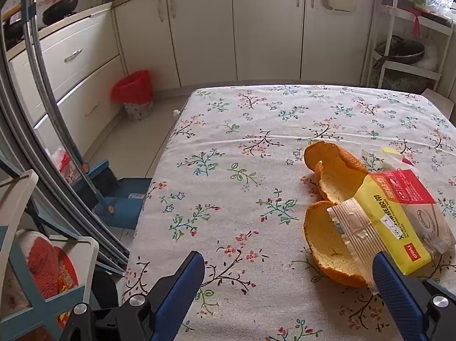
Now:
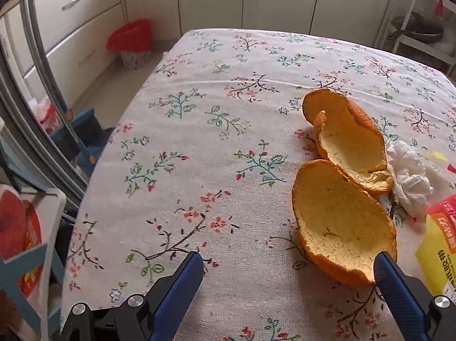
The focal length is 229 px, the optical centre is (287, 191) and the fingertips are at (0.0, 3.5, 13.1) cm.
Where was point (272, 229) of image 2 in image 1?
[292, 255]
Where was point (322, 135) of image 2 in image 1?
[321, 180]
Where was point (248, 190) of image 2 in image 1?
[270, 229]
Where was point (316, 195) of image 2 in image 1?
[322, 227]
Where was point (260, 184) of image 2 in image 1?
[279, 224]
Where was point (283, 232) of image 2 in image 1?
[301, 256]
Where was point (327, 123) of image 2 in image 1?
[325, 170]
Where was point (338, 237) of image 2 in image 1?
[342, 256]
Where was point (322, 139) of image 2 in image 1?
[322, 184]
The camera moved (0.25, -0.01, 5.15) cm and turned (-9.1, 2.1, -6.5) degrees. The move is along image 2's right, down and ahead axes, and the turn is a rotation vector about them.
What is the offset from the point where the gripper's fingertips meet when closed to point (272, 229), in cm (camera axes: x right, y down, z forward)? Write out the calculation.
Match in image 1: (292, 255)
Lens distortion: too large to triangulate
Depth by eye ≈ 14.2 cm
Right of the camera = (x - centre x) * depth / focal length = (272 - 287) * 14.2 / 229 = -0.9 cm
Down from the camera = (y - centre y) * depth / focal length = (229 - 191) * 14.2 / 229 = 2.4 cm
Offset = (right, down, depth) - fingertips = (-0.9, 2.4, 14.2) - (0.0, 3.5, 13.1) = (-0.9, -1.1, 1.1) cm
Would closing now pinch that exact spot? maybe
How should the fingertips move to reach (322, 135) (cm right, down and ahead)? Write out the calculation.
Match in image 1: (321, 180)
Lens distortion: too large to triangulate
Depth by eye ≈ 15.7 cm
Right of the camera ≈ 2.5 cm
Down from the camera ≈ -4.0 cm
Offset = (right, down, depth) - fingertips = (2.5, -4.0, 15.7) - (0.0, 3.5, 13.1) = (2.5, -7.5, 2.6) cm
Would closing now pinch that exact spot? no
